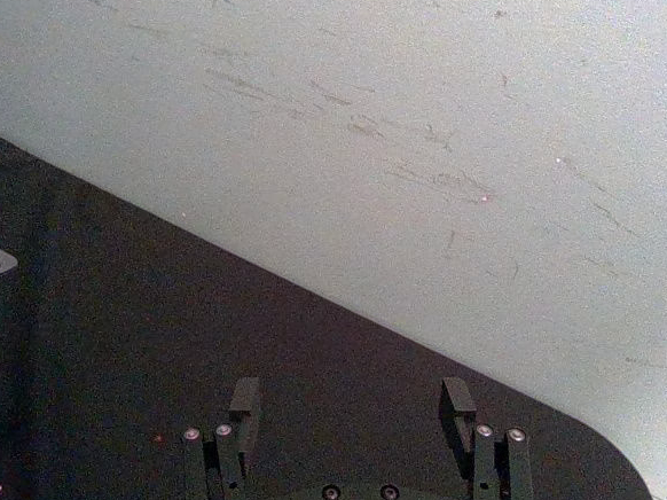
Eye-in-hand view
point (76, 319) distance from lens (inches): 12
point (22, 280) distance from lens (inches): 13
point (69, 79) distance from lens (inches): 18
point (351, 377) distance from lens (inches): 14
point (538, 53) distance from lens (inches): 13
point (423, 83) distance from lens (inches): 14
